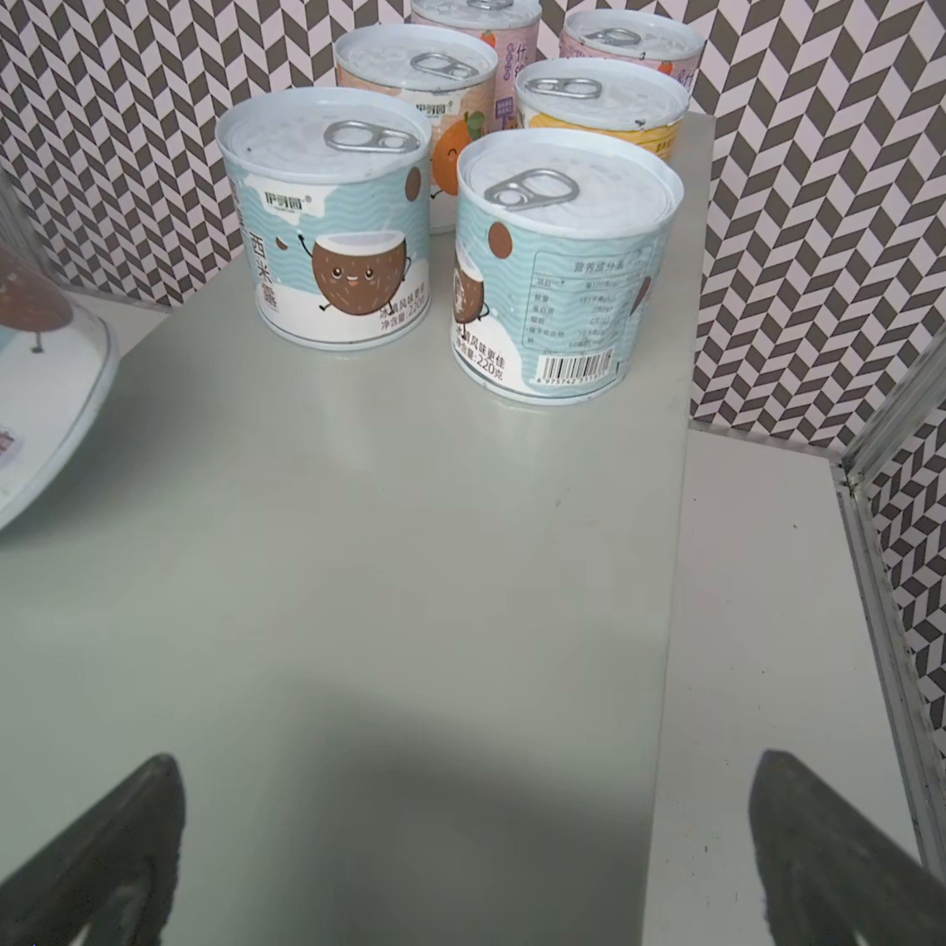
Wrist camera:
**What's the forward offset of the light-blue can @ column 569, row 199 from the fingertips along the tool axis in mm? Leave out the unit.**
132

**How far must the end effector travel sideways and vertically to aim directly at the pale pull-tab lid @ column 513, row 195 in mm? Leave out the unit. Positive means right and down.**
(21, -83)

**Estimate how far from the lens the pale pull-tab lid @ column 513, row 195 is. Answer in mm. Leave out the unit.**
177

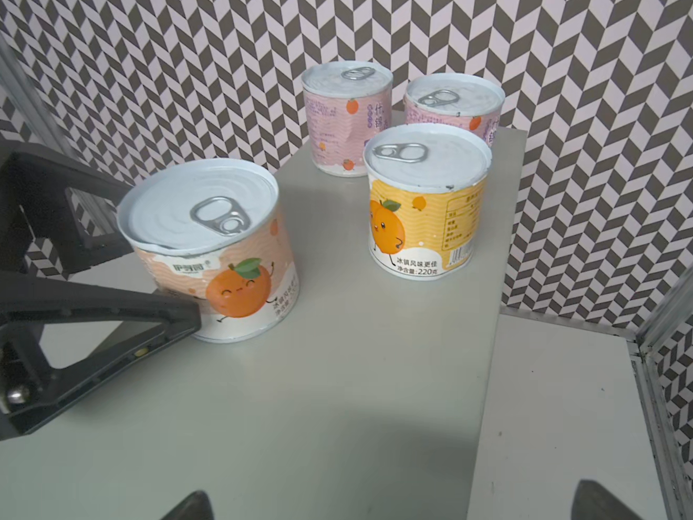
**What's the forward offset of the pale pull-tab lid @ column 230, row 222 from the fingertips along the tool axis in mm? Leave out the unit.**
105

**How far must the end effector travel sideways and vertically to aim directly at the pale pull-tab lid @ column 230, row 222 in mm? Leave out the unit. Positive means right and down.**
(-68, -48)

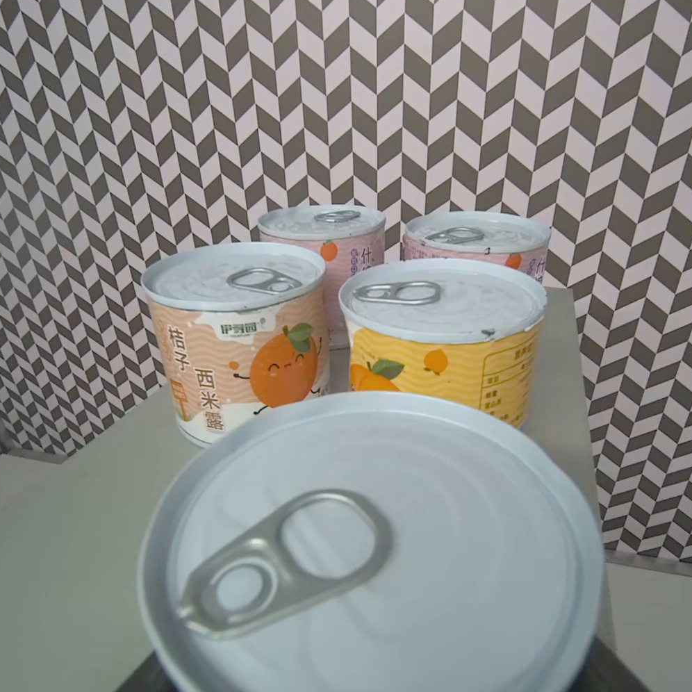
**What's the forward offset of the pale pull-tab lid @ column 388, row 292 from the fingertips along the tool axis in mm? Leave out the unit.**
110

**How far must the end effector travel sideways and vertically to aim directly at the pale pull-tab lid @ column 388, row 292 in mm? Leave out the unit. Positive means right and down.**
(13, -43)

